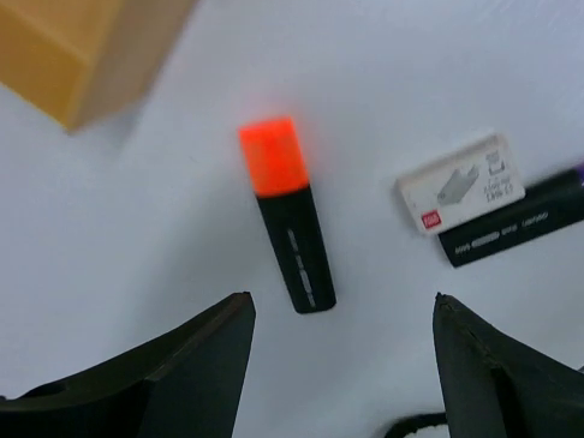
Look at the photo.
[request] With left and right reversed by mistake, which of the purple-capped marker at (548, 204) or the orange-capped marker at (287, 216) would be picked as 'the one on the right'?
[reply] the orange-capped marker
[request] After a horizontal flip of the picture, would the purple-capped marker at (548, 204) sit further to the left or right than the small eraser at (458, 184)?
[reply] left
[request] Between the orange-capped marker at (287, 216) and the small eraser at (458, 184), which has the larger pixel column number, counting from the image's left edge: the small eraser at (458, 184) or the orange-capped marker at (287, 216)?
[reply] the small eraser
